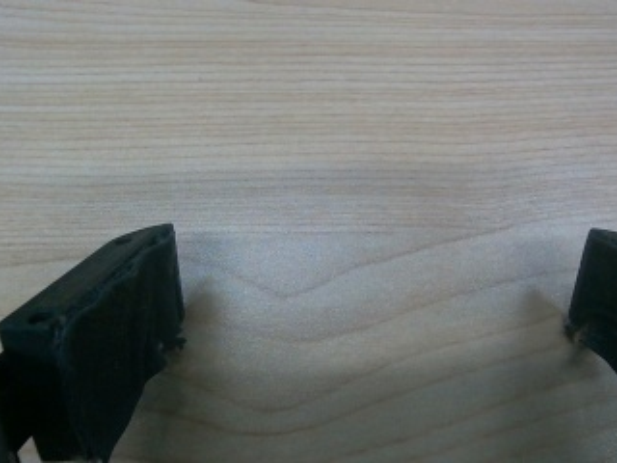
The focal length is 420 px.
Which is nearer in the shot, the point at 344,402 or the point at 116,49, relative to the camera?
the point at 344,402

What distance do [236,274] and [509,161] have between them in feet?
0.272

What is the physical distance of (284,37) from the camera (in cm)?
14.0

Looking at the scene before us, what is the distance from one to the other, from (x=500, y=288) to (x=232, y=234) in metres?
0.070

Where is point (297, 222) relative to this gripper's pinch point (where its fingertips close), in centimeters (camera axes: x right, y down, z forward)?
(-2.0, -1.0, 0.0)

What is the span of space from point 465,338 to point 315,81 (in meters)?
0.088

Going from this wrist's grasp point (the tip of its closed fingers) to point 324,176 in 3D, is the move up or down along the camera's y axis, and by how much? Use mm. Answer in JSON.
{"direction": "up", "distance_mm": 23}

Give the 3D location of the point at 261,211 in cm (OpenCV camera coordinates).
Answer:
(-1.3, -0.5, 11.5)

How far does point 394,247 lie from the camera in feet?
0.355

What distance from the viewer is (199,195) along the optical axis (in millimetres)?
118

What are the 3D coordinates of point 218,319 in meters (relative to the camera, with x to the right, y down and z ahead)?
(-0.022, 0.021, 0.104)

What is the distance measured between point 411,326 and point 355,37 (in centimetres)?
9.7

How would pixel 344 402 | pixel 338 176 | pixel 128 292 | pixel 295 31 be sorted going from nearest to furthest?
pixel 128 292 → pixel 344 402 → pixel 338 176 → pixel 295 31

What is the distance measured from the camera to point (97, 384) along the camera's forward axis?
6.5 centimetres

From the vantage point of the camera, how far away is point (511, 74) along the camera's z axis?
0.425 ft

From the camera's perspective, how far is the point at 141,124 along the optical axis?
0.423 feet

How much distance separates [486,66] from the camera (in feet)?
0.431

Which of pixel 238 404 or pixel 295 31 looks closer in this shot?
pixel 238 404

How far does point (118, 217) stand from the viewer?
0.383 feet

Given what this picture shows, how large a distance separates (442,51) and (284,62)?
0.171ft

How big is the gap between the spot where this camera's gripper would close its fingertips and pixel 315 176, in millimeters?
28

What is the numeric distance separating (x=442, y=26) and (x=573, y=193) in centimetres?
7.2

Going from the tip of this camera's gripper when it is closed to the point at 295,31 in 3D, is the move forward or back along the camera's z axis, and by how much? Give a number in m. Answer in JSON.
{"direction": "forward", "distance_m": 0.029}

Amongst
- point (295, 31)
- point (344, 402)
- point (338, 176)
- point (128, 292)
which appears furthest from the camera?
point (295, 31)

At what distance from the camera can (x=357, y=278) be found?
0.346 ft

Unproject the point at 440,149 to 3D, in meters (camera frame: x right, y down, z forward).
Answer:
(0.039, -0.024, 0.119)
